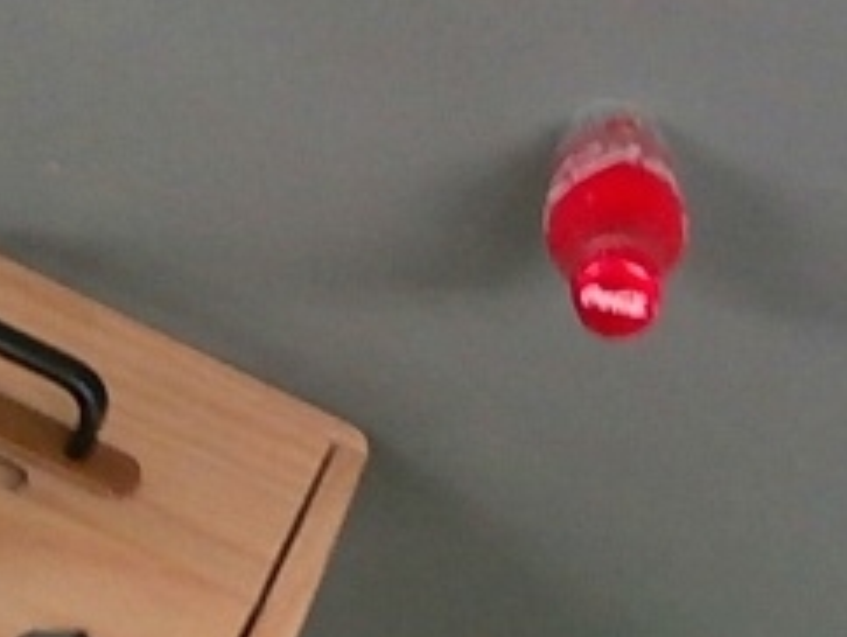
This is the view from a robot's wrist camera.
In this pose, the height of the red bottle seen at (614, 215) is 19.3 centimetres.
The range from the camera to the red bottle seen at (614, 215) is 45.7 centimetres.
